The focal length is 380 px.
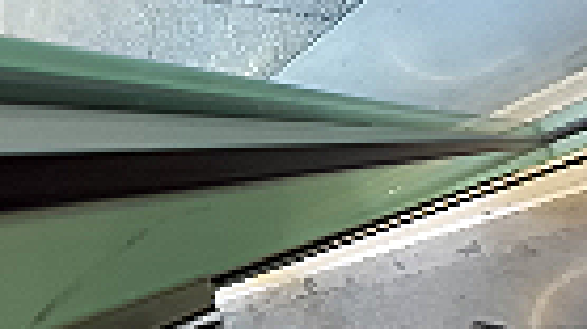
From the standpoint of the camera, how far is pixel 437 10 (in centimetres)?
87.9

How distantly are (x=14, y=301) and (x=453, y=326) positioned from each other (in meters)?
1.082

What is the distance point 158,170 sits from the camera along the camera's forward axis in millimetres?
160

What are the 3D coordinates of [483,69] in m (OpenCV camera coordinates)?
(0.429, -0.215, 0.856)

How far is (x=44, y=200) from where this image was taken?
0.133 meters

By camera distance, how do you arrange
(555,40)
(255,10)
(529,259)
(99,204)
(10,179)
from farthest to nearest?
1. (255,10)
2. (529,259)
3. (555,40)
4. (99,204)
5. (10,179)

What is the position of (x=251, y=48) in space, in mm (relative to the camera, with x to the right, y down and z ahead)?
(-122, -337, 1098)

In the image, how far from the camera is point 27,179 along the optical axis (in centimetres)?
12.7

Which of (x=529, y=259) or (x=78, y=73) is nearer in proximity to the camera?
(x=78, y=73)

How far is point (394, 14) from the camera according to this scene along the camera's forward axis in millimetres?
915

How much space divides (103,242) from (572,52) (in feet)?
2.932

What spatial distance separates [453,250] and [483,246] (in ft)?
0.243

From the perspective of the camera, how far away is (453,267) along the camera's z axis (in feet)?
3.281

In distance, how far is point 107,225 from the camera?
0.160 metres

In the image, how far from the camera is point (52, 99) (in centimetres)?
14.8

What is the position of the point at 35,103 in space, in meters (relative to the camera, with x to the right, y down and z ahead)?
(-0.097, -0.023, 0.143)

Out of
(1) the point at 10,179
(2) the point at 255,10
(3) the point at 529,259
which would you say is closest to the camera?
(1) the point at 10,179

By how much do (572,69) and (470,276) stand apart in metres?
0.536

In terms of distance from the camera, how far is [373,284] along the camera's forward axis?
1158 mm

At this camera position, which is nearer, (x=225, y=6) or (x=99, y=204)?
(x=99, y=204)

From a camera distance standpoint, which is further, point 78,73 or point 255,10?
point 255,10

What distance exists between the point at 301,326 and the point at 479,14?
1.108 m

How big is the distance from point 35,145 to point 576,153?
90.9 cm
